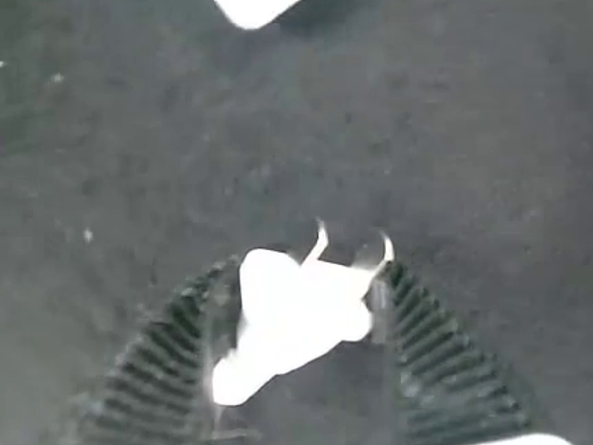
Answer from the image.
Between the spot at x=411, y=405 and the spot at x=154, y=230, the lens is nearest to the spot at x=411, y=405.
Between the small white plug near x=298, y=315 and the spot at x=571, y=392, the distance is 0.095 meters.
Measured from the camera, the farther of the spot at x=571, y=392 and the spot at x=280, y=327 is the spot at x=571, y=392.
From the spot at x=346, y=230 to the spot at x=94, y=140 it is 0.058 meters.
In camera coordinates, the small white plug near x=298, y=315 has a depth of 0.123 meters.
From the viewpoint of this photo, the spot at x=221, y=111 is 0.131 meters away.
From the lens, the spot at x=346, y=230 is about 0.144 meters away.
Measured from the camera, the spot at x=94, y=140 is 0.133 meters away.
